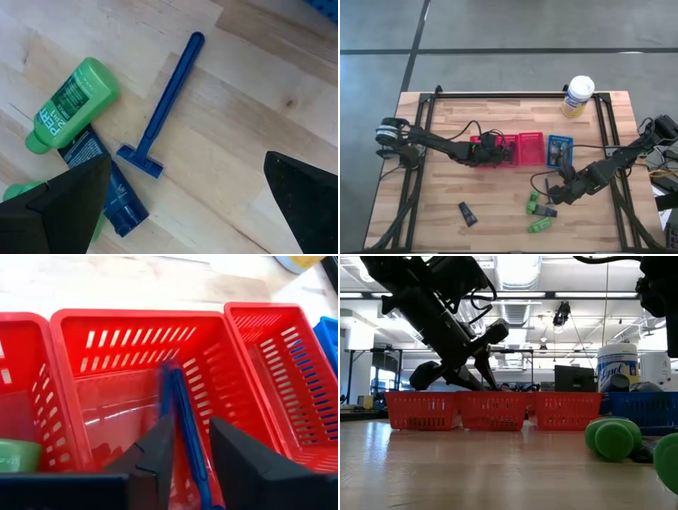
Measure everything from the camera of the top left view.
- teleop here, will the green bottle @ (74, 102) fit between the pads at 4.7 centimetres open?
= yep
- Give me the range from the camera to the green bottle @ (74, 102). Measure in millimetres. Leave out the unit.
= 175
